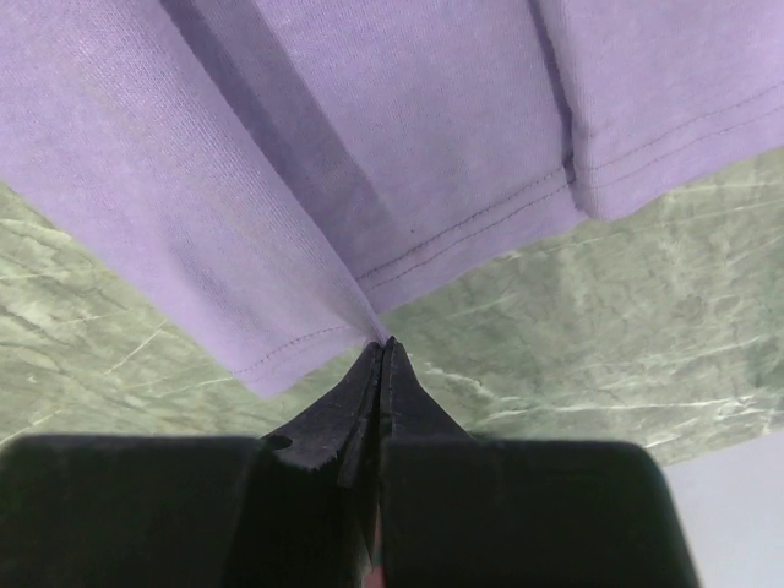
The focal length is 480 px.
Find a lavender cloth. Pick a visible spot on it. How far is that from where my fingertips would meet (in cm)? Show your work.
Where the fingertips would meet: at (384, 351), depth ≈ 14.9 cm
Lavender cloth: at (543, 113), depth ≈ 13.1 cm
Forward = object depth − fingertip depth = 13.1 − 14.9 = -1.8 cm
Right of the fingertips ≈ 4.4 cm
Down from the fingertips ≈ -6.7 cm
Total distance = √(forward² + right² + down²) = √((-1.8)² + 4.4² + (-6.7)²) = 8.2 cm
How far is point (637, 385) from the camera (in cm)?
26.2
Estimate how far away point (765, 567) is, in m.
0.34
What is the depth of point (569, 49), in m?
0.11
